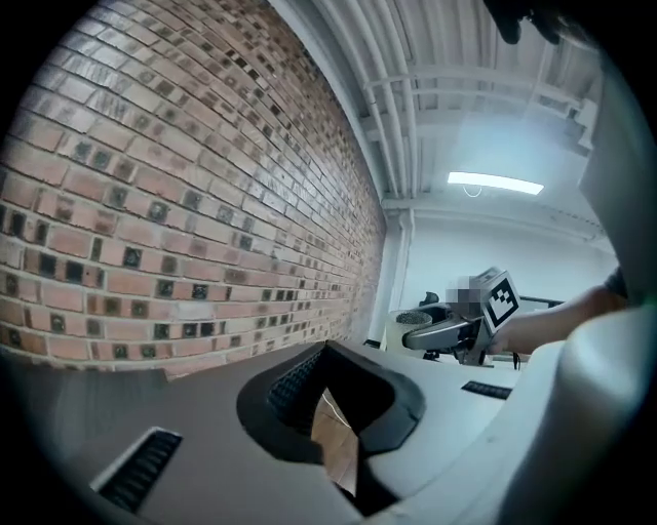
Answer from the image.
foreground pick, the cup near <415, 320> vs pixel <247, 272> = cup near <415, 320>
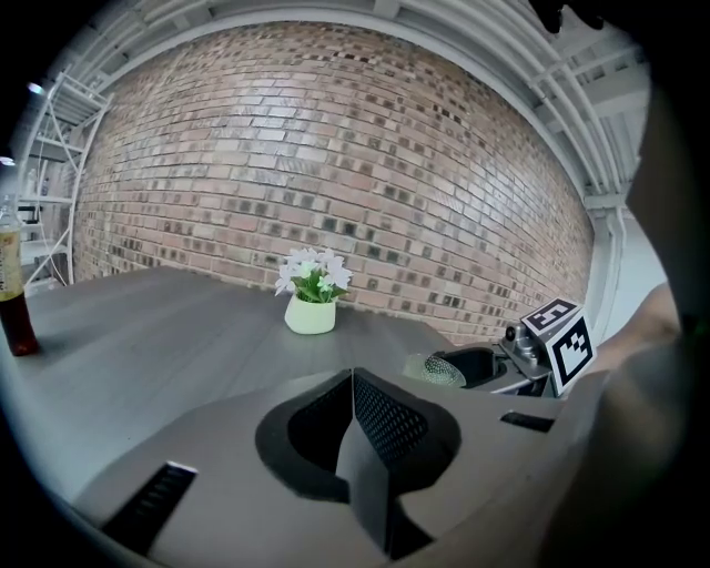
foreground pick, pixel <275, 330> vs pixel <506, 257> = pixel <275, 330>
